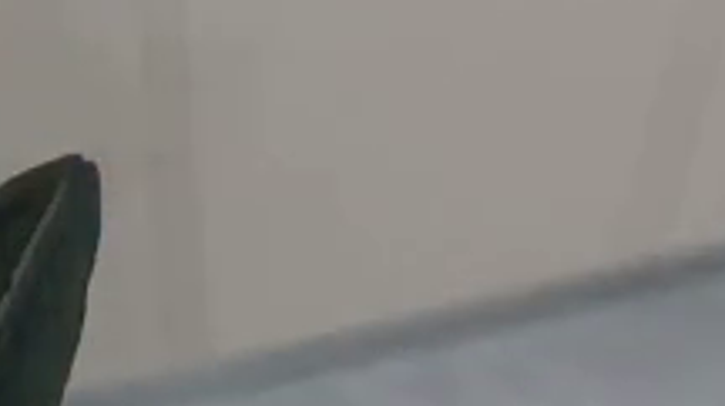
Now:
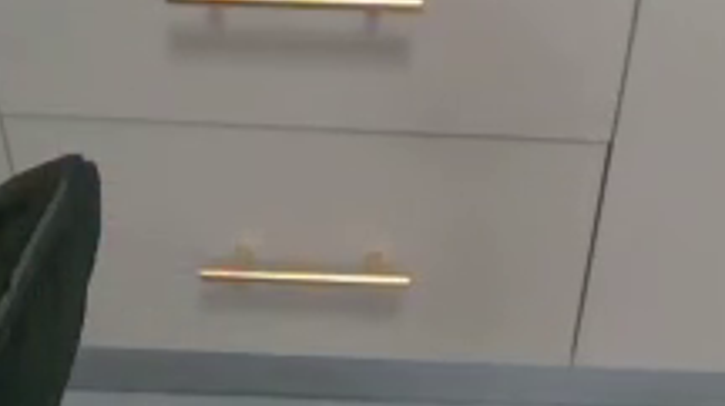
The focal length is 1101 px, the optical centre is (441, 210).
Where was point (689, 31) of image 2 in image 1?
[220, 28]
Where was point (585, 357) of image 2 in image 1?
[201, 349]
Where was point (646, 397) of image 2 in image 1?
[270, 367]
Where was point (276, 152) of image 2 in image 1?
out of view
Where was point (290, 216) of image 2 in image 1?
out of view
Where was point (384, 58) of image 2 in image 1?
out of view
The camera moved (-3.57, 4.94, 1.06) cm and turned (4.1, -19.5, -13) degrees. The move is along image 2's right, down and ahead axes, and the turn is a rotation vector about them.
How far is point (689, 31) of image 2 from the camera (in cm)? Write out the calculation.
In image 1: (220, 28)
Lens distortion: small
Without the rotation = (220, 28) rotated by (-4.1, 19.5, 13) degrees = (633, 107)
Shift in y = 107 - 31 = 76 px
Pixels from centre = 107 - 210 = -103 px
Depth = (focal length × move down - pixels from centre × move ahead) / shift = (1101 × 4.94 - (-103) × 1.06) / 76 = (5438.94 - (-109.18)) / 76 = 5548.12 / 76 = 73.0 cm
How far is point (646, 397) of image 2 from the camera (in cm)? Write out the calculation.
In image 1: (270, 367)
Lens distortion: small
Without the rotation = (270, 367) rotated by (-4.1, 19.5, 13) degrees = (605, 448)
Shift in y = 448 - 397 = 51 px
Pixels from centre = 448 - 210 = 238 px
Depth = (focal length × move down - pixels from centre × move ahead) / shift = (1101 × 4.94 - 238 × 1.06) / 51 = (5438.94 - 252.28) / 51 = 5186.66 / 51 = 101.7 cm
